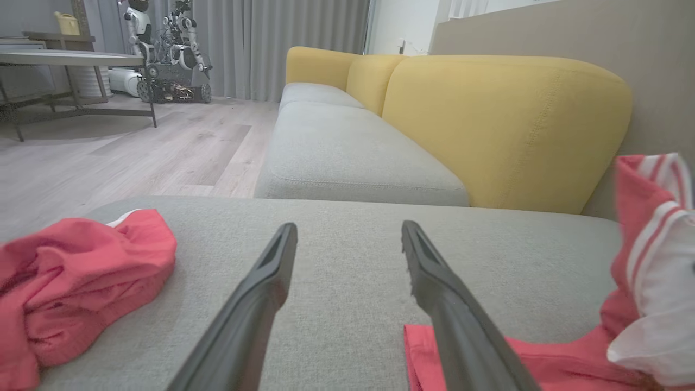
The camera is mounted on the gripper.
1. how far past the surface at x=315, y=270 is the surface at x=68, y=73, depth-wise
The gap is 1.569 m.
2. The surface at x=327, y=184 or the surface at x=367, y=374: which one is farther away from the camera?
My answer is the surface at x=327, y=184.
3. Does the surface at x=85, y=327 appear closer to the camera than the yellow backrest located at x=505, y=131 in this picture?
yes
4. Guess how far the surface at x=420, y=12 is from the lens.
The surface at x=420, y=12 sits about 1.877 m away.
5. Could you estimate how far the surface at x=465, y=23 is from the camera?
Maybe 1.328 m.
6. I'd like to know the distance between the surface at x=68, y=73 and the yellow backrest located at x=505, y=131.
Somewhere around 2.894 m.
